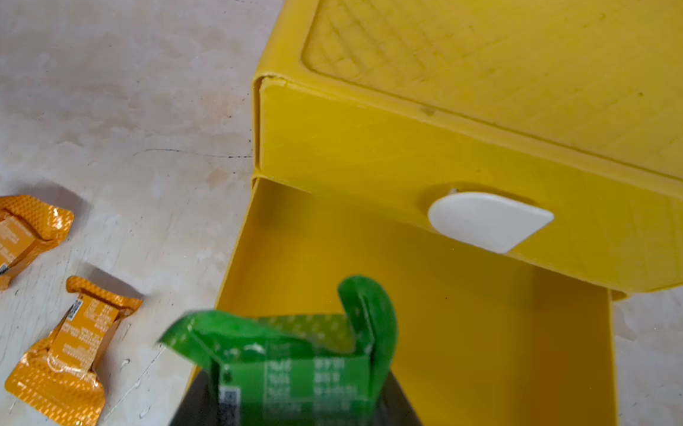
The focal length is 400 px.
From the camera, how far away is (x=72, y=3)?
0.378m

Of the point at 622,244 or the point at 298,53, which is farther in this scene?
the point at 622,244

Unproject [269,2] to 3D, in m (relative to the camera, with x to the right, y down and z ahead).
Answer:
(-0.084, -0.228, 0.432)

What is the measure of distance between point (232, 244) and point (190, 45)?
8.27 inches

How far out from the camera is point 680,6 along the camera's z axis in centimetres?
18.6

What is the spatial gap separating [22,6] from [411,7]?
1.458 ft

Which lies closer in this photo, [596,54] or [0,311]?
[596,54]

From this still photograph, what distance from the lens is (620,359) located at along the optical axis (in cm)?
36.7

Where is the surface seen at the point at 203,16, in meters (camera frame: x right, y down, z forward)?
(-0.154, -0.203, 0.406)

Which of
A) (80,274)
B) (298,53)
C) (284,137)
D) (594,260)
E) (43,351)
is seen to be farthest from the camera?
(80,274)

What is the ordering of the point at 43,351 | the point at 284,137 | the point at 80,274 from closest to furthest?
the point at 284,137
the point at 43,351
the point at 80,274

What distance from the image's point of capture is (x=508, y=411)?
0.830ft

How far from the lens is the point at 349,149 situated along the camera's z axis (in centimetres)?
15.5

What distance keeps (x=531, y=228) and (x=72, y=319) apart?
28.9cm

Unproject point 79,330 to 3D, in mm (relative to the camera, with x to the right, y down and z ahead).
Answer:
(-184, 77, 268)

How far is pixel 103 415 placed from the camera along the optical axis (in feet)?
0.891

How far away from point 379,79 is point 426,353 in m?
0.169

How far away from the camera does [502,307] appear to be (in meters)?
0.270

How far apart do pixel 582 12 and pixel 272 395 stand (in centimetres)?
18.3

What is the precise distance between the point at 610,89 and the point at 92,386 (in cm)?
32.9

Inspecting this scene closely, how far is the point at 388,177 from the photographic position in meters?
0.166

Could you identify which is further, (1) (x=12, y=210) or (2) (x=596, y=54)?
(1) (x=12, y=210)

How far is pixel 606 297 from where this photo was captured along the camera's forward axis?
0.222m
